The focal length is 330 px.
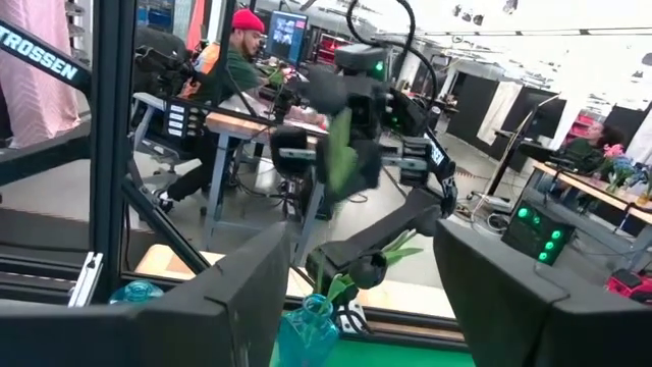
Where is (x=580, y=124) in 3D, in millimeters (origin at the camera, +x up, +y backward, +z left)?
(690, -4069, -3168)

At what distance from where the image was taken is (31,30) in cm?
232.1

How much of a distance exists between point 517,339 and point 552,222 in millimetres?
3601

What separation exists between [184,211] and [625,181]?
369.9 centimetres

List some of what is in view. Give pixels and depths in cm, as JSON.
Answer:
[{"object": "blue vase", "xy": [308, 331], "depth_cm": 46.8}, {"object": "held leaf", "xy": [341, 153], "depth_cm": 35.9}]

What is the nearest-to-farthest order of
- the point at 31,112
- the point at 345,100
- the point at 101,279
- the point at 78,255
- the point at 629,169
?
the point at 345,100 → the point at 101,279 → the point at 78,255 → the point at 31,112 → the point at 629,169

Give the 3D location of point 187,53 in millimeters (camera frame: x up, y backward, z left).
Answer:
(710, -1845, 764)

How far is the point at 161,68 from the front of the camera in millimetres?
1635

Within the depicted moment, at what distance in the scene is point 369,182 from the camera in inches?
14.62

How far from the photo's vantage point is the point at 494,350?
0.07 m

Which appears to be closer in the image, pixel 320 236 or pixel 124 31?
pixel 124 31

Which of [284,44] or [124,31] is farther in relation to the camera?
[284,44]

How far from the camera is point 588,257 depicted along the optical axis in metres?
3.12

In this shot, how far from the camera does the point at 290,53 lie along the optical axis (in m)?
3.01

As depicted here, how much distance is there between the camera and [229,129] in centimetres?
174.9

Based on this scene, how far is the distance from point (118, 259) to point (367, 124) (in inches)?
16.51

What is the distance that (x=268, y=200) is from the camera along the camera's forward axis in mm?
2401

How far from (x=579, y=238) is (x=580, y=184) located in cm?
58.7
